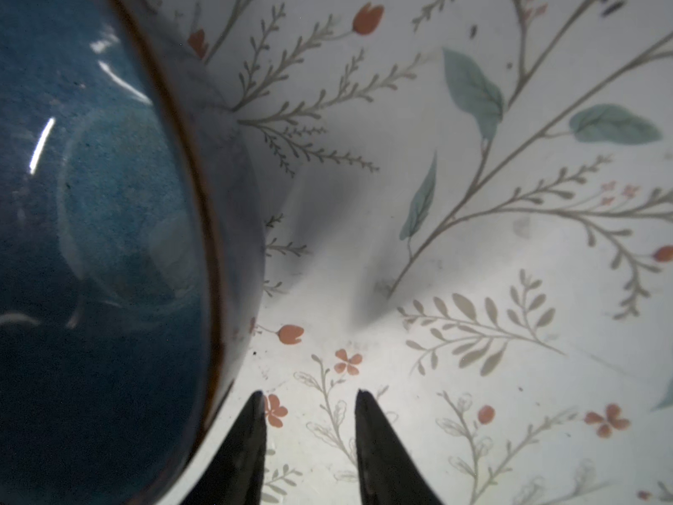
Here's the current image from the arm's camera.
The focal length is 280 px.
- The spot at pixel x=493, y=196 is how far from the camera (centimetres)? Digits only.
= 9.8
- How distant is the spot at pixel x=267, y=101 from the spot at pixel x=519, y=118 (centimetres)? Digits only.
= 8.2
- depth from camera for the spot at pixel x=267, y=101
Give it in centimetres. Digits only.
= 9.9
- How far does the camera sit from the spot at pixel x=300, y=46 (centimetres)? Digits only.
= 9.4
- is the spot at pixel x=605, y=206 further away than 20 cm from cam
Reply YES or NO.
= NO
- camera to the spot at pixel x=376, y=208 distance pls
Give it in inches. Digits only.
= 4.1
